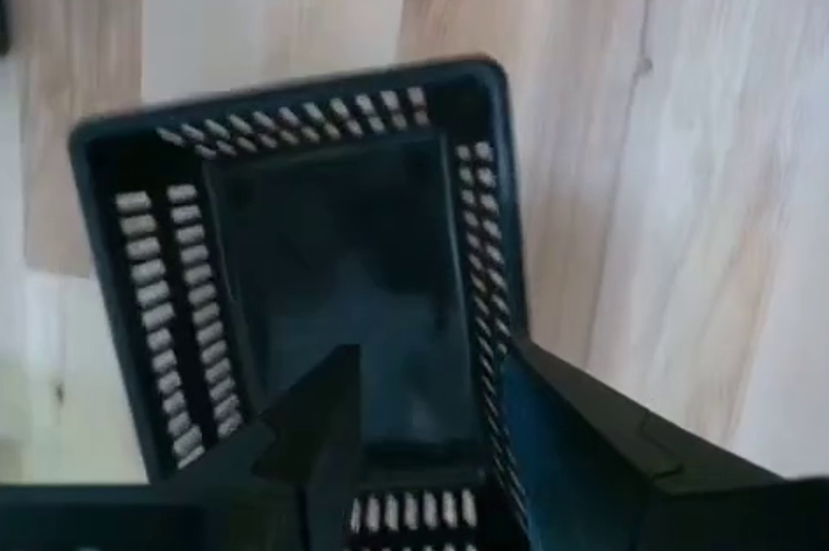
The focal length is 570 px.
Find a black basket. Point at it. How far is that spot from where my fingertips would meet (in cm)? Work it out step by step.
Where the fingertips would meet: at (435, 367), depth ≈ 10.9 cm
Black basket: at (297, 206), depth ≈ 19.6 cm
Forward = object depth - fingertip depth = 19.6 - 10.9 = 8.7 cm
Right of the fingertips ≈ -3.9 cm
Down from the fingertips ≈ -4.1 cm
Total distance = √(forward² + right² + down²) = √(8.7² + (-3.9)² + (-4.1)²) = 10.4 cm
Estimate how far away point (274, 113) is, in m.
0.145
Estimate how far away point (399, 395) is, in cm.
20.7
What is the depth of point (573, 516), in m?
0.075
